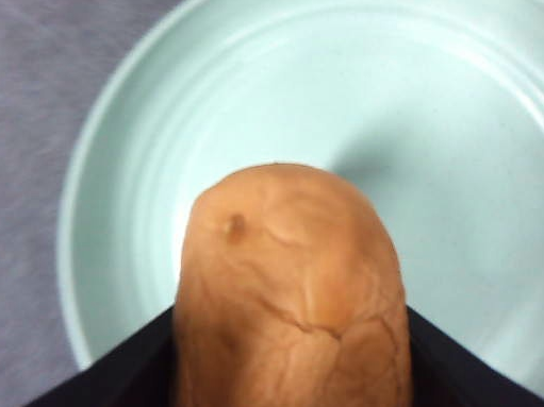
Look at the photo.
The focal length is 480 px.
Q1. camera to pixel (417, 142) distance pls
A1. 17.2 cm

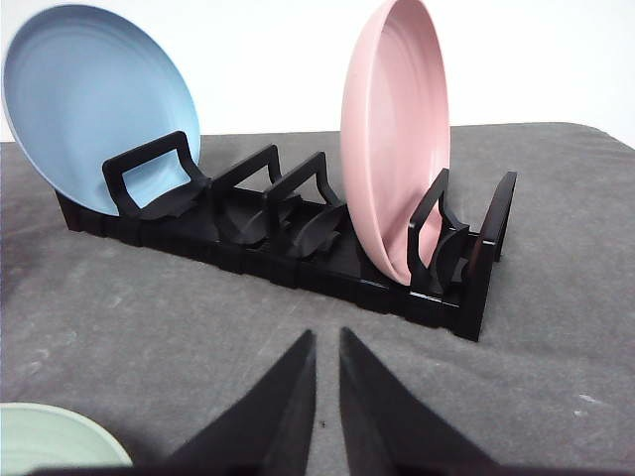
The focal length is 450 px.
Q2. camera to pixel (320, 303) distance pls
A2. 34.3 cm

